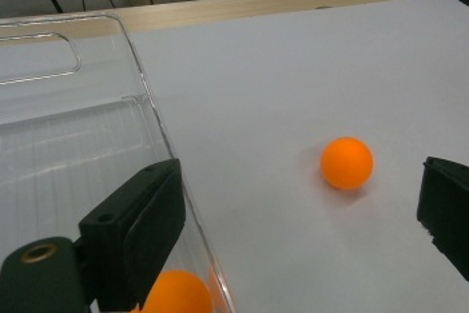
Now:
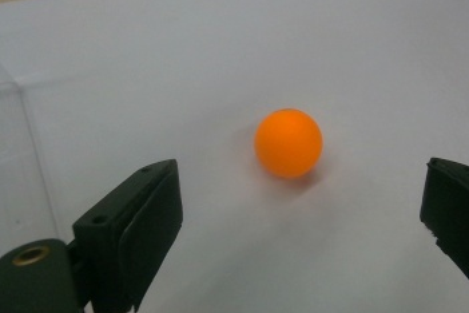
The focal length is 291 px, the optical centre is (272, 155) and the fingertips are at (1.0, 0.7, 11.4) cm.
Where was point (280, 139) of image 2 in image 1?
[343, 159]
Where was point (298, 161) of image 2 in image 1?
[352, 177]
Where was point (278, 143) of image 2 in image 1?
[341, 162]
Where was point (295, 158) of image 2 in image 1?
[354, 174]
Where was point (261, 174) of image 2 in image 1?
[321, 185]
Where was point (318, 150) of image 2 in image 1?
[369, 170]
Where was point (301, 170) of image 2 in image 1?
[354, 184]
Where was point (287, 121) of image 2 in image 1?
[347, 146]
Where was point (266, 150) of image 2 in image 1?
[329, 166]
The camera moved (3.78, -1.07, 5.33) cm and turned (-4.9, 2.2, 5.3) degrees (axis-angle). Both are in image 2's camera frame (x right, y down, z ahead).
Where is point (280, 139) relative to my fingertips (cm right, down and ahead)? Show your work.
In image 1: (343, 159)
Lens distortion: small
Without the rotation = (343, 159) rotated by (4.9, -2.2, -5.3) degrees = (330, 128)
Shift in x = 330 - 280 = 50 px
Pixels from centre = 330 - 272 = 58 px
Depth = (focal length * move right - pixels from centre * move ahead) / shift = (291 * 3.78 - 58 * 5.33) / 50 = (1099.98 - 309.14) / 50 = 790.84 / 50 = 15.8 cm
Right of the camera = (x - centre x) * depth / focal length = (280 - 272) * 15.8 / 291 = 0.4 cm
Down from the camera = (y - centre y) * depth / focal length = (139 - 155) * 15.8 / 291 = -0.9 cm
From the fingertips = (right, down, depth) - fingertips = (0.4, -0.9, 15.8) - (1.0, 0.7, 11.4) = (-0.6, -1.6, 4.4) cm
Between the fingers? no
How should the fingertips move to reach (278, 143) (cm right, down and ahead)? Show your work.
In image 1: (341, 162)
Lens distortion: small
Without the rotation = (341, 162) rotated by (4.9, -2.2, -5.3) degrees = (329, 131)
Shift in x = 329 - 278 = 51 px
Pixels from centre = 329 - 272 = 57 px
Depth = (focal length * move right - pixels from centre * move ahead) / shift = (291 * 3.78 - 57 * 5.33) / 51 = (1099.98 - 303.81) / 51 = 796.17 / 51 = 15.6 cm
Right of the camera = (x - centre x) * depth / focal length = (278 - 272) * 15.6 / 291 = 0.3 cm
Down from the camera = (y - centre y) * depth / focal length = (143 - 155) * 15.6 / 291 = -0.6 cm
From the fingertips = (right, down, depth) - fingertips = (0.3, -0.6, 15.6) - (1.0, 0.7, 11.4) = (-0.7, -1.3, 4.2) cm
Between the fingers? no
